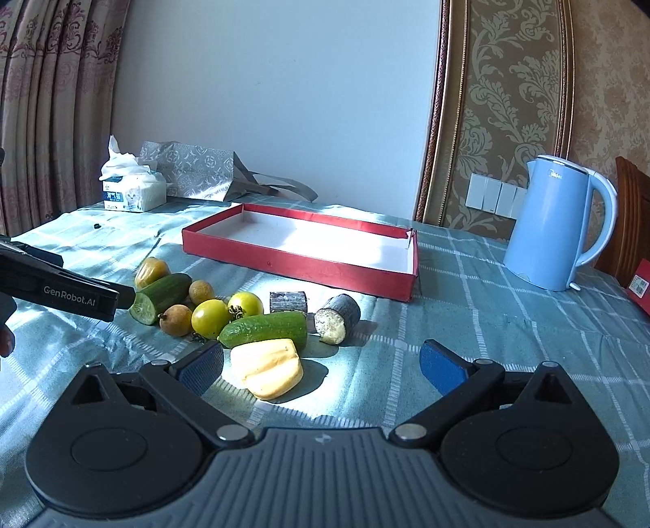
**closer to camera: point x=250, y=348 or point x=207, y=182?
a. point x=207, y=182
b. point x=250, y=348**
b

**distance camera the blue kettle at x=559, y=226
a. 405 millimeters
b. 219 millimeters**
a

**How far is point x=550, y=167 from where the picture was taken?
a. 396 millimeters
b. 223 millimeters
c. 126 millimeters**
a

**Tell me the distance between the camera and the tissue pack at x=132, y=193.
a. 200 millimeters
b. 535 millimeters
c. 327 millimeters
d. 874 millimeters**
b

**What is the depth value of the red tray at x=301, y=266?
a. 357 millimeters
b. 549 millimeters
c. 845 millimeters**
a

**What depth would a depth sensor at the camera report for point x=372, y=275?
a. 157 millimeters
b. 337 millimeters
c. 73 millimeters
d. 34 millimeters**
b

**Quick one: depth of point x=506, y=122?
a. 2539 millimeters
b. 608 millimeters
c. 5188 millimeters
d. 1243 millimeters**
b

